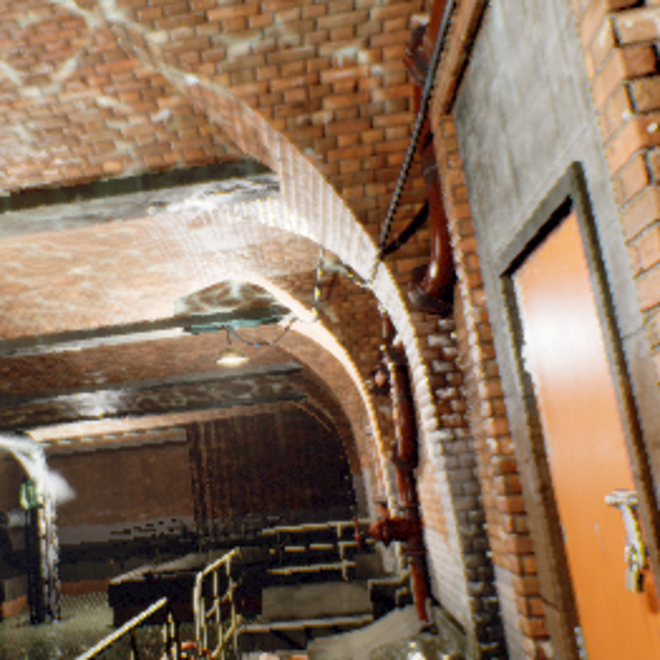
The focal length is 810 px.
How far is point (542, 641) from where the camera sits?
13.4ft

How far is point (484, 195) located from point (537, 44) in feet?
3.68

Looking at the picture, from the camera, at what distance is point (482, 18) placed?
365cm

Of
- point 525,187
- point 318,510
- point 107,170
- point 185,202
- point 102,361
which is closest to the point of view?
point 525,187

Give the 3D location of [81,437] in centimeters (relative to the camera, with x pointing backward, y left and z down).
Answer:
(-2536, 817, 348)

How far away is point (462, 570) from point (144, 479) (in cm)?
3097

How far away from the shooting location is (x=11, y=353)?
11.1m

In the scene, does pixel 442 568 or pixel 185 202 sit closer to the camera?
pixel 185 202

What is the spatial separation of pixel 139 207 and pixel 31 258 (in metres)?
2.89

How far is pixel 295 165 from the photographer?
5.67m

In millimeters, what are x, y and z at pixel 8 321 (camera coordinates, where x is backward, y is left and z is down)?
(-10300, 4351, -122)

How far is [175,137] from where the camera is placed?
224 inches

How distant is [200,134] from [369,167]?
1.24 metres

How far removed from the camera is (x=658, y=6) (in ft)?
7.38

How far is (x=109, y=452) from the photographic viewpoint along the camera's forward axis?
1374 inches

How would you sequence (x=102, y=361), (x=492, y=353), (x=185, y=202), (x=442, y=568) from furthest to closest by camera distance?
(x=102, y=361), (x=442, y=568), (x=185, y=202), (x=492, y=353)

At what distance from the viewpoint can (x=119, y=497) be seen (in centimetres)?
3466

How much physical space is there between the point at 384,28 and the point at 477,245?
151 cm

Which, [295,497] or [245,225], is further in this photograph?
[295,497]

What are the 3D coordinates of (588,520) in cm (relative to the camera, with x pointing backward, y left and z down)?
(-332, -96, 73)

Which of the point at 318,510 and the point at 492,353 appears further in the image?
the point at 318,510

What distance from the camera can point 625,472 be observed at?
9.40 ft

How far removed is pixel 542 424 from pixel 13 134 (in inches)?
156
